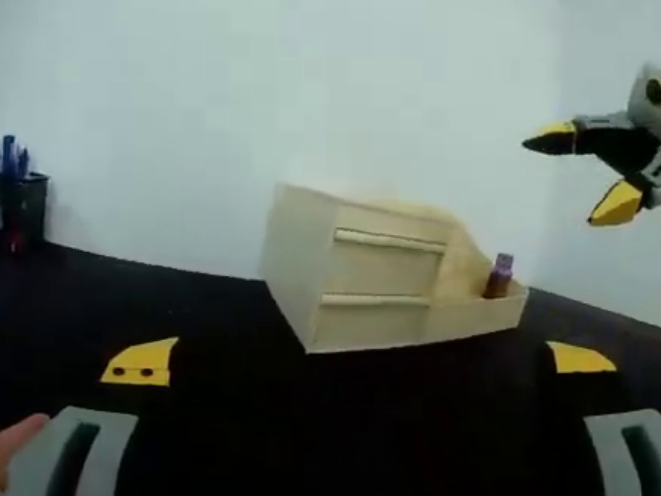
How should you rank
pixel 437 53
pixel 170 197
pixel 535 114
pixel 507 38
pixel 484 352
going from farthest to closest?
1. pixel 535 114
2. pixel 507 38
3. pixel 437 53
4. pixel 170 197
5. pixel 484 352

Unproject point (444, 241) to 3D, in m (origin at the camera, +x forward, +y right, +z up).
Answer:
(0.321, 0.119, 0.005)

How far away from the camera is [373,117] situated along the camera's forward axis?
1.578 ft

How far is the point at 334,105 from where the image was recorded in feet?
1.481

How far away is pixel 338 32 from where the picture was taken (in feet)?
1.381

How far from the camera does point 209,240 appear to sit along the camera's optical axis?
432mm

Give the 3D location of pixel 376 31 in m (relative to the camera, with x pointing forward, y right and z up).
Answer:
(0.442, 0.072, 0.358)

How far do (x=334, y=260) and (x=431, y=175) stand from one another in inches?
14.12

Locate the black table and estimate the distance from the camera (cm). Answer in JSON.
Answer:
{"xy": [169, 295], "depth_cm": 33.5}

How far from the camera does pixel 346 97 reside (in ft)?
1.496

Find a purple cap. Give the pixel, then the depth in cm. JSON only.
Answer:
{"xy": [498, 276], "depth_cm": 43.3}

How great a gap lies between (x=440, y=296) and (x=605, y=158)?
0.920ft

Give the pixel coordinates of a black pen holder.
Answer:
(18,204)

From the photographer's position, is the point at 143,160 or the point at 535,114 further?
the point at 535,114

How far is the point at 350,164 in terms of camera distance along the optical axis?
48.7 cm

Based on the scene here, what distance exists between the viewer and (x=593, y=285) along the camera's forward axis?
611 millimetres

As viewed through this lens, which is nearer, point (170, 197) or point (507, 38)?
point (170, 197)

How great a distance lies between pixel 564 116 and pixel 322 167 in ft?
2.441

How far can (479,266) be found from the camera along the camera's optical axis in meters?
0.506

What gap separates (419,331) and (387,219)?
0.455 ft
